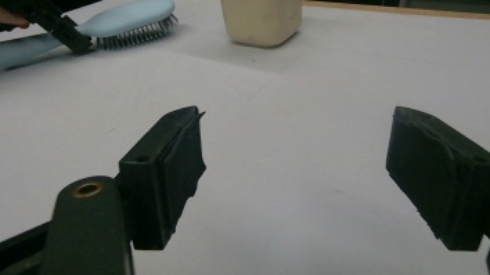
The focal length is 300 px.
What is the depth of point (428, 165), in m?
0.08
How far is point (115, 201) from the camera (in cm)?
6.3
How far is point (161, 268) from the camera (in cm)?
14.9
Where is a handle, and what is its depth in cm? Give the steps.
Position in the image: (15, 53)
Edge pixels: (22, 37), (28, 63)
Span in the image = sqrt((28 - 22)^2 + (63 - 37)^2) = 27 px
Real span ≈ 3.1 cm
Depth = focal length * real span / span in the image = 300 * 3.1 / 27 = 34.4 cm
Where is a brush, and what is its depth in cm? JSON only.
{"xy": [140, 21], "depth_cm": 38.7}
